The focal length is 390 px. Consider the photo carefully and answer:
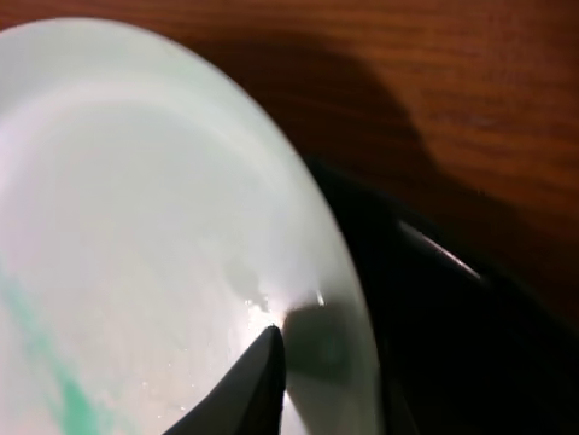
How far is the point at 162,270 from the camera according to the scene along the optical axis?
0.123 m

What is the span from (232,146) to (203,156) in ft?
0.035

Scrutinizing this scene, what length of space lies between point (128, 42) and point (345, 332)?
104 mm

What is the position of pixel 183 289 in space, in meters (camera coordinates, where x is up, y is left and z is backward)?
(-0.021, 0.031, -0.119)

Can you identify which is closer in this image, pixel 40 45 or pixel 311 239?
pixel 311 239

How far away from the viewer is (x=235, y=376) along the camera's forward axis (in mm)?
70

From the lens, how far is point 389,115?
0.385 ft

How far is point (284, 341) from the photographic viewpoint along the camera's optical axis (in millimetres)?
104

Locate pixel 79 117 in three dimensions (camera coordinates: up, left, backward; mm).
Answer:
(34, 72, -139)

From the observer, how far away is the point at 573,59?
0.322 feet

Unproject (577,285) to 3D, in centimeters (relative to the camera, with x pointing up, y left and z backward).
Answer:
(-1.7, -7.0, -8.9)

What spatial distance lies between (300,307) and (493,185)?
6.1cm

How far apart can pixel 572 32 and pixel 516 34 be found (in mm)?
14

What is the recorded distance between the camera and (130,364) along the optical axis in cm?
12.7

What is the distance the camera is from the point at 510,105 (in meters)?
0.103

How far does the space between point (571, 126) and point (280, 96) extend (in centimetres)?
8.8

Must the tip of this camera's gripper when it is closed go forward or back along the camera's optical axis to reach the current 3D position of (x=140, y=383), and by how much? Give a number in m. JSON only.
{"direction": "forward", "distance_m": 0.031}

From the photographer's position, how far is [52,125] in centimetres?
14.5

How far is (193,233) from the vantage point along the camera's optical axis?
118 millimetres

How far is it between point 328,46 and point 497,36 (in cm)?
5.3

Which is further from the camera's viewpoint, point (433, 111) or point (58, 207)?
point (58, 207)

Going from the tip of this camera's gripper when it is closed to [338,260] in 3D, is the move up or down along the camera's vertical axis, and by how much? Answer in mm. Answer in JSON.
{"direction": "up", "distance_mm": 24}

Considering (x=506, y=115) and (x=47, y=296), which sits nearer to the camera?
(x=506, y=115)

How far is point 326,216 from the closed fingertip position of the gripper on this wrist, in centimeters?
3.5

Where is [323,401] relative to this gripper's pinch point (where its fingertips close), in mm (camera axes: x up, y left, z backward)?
(-12, -1, -3)
